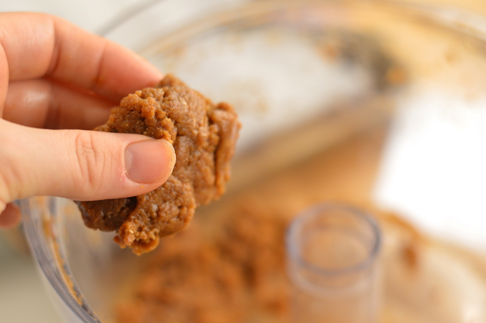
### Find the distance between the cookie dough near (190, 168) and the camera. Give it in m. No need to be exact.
0.21 m.

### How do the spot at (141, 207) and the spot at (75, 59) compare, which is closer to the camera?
The spot at (141, 207).

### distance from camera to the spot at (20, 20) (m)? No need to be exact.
0.21 m.

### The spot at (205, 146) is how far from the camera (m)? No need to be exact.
0.21 m.

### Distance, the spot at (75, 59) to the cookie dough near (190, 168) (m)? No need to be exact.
0.06 m.

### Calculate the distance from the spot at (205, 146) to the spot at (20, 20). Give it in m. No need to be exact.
0.07 m.

